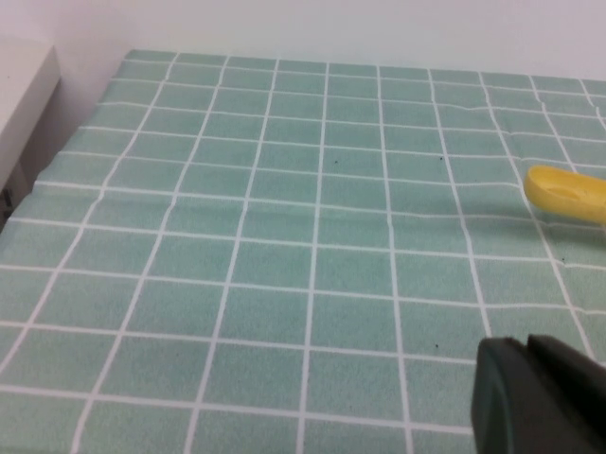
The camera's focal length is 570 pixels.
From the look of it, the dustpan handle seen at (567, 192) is 34.3 cm from the camera.
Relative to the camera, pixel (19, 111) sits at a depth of 51.4 cm.
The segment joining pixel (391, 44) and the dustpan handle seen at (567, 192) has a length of 30.3 cm.
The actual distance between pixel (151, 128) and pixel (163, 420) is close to 28.0 cm.
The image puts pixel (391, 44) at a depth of 58.6 cm.
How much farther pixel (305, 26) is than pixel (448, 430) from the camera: 30.1 cm.
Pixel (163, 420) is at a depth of 27.6 cm.
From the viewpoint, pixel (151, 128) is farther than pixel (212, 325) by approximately 16.1 cm.
